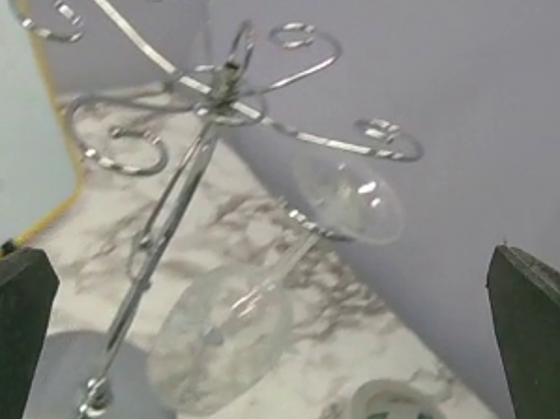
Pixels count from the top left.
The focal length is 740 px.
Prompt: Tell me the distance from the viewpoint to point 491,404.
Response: 85.2 centimetres

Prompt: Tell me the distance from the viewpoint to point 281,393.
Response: 71.3 centimetres

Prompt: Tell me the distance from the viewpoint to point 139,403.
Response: 61.5 centimetres

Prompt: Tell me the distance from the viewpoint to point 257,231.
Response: 88.9 centimetres

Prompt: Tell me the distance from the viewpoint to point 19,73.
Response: 69.1 centimetres

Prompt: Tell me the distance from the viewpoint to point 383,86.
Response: 86.6 centimetres

